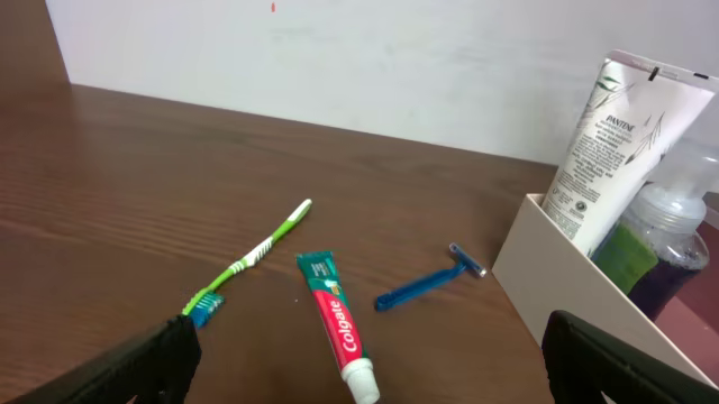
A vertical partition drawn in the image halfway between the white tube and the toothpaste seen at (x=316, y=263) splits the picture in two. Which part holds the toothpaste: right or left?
Left.

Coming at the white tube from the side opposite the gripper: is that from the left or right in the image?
Right.

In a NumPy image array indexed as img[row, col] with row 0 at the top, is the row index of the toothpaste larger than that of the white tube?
Yes.

